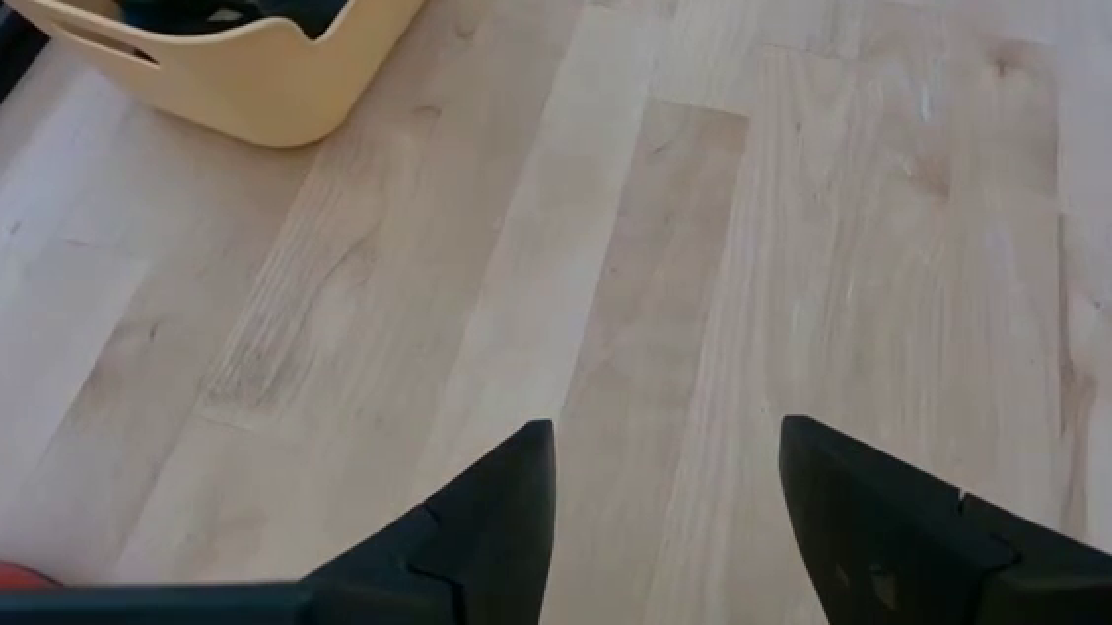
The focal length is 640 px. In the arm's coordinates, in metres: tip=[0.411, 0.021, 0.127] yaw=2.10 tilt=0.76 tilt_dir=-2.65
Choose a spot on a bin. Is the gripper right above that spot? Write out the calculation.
Bin: pixel (265, 83)
Going straight down, the gripper lands at: (624, 524)
Gap right in the image ≈ -0.136 m
Gap up in the image ≈ 0.154 m
Image right, in the arm's axes = (cos(yaw), sin(yaw)) = (cos(2.10), sin(2.10)) = (-0.505, 0.863)
Image up, in the arm's axes = (-sin(yaw), cos(yaw)) = (-0.863, -0.505)
Move = gap right * image right + gap up * image up = -0.136 * (-0.505, 0.863) + 0.154 * (-0.863, -0.505) = (-0.064, -0.195) m
Target = tip + move = (0.411, 0.021) + (-0.064, -0.195) = (0.347, -0.174) m
Length of the move = sqrt((-0.064)^2 + (-0.195)^2) = 0.205 m
Lined up (within 0.02 m)? 0.205 >= 0.02, so no
